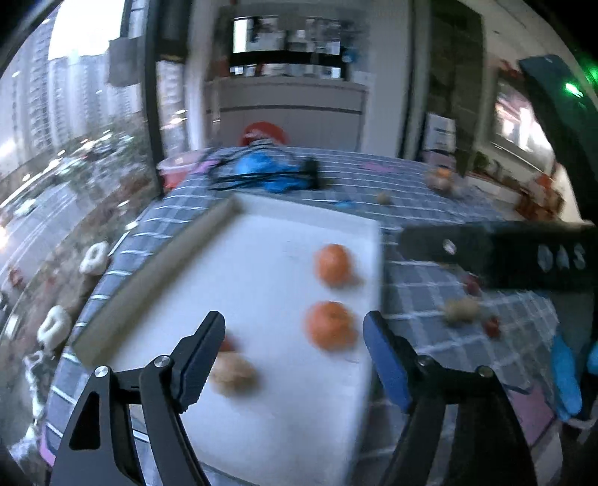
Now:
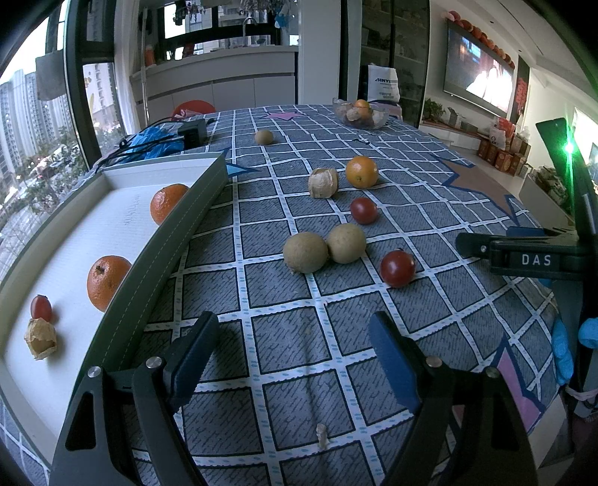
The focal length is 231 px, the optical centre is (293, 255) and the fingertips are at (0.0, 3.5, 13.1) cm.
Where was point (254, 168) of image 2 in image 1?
[387, 230]
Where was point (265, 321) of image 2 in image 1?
[441, 353]
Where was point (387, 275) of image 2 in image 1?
[487, 329]
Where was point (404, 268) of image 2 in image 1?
[495, 325]
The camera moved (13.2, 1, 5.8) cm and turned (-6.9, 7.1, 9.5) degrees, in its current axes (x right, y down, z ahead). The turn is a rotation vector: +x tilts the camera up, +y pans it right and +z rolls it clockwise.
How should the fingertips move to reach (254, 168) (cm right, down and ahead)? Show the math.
In image 1: (387, 230)
Lens distortion: too large to triangulate
Estimated depth ≈ 25.4 cm
Right of the camera ≈ -4.6 cm
Down from the camera ≈ -10.1 cm
Offset = (right, down, depth) − fingertips = (-4.6, -10.1, 25.4) − (0.0, 3.5, 13.1) = (-4.6, -13.6, 12.3) cm
Would closing now pinch that exact spot? no
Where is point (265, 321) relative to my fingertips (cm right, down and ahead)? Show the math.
In image 1: (441, 353)
Lens distortion: too large to triangulate
Estimated depth ≈ 12.2 cm
Right of the camera = (x − centre x) × depth / focal length = (265 − 293) × 12.2 / 231 = -1.5 cm
Down from the camera = (y − centre y) × depth / focal length = (321 − 255) × 12.2 / 231 = 3.5 cm
Offset = (right, down, depth) − fingertips = (-1.5, 3.5, 12.2) − (0.0, 3.5, 13.1) = (-1.5, 0.0, -0.9) cm
Would closing now pinch that exact spot? yes
